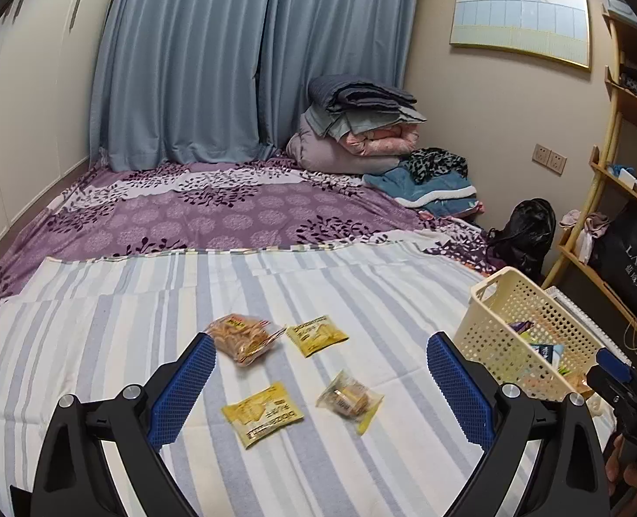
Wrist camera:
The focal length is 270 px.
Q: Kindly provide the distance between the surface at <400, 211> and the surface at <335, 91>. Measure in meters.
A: 0.650 m
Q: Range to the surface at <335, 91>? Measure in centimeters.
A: 109.4 cm
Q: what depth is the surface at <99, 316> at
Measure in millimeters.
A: 326 mm
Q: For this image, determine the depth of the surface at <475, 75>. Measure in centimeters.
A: 103.6 cm
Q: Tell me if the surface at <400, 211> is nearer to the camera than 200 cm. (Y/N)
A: Y
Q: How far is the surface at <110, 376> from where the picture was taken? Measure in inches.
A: 9.7 in
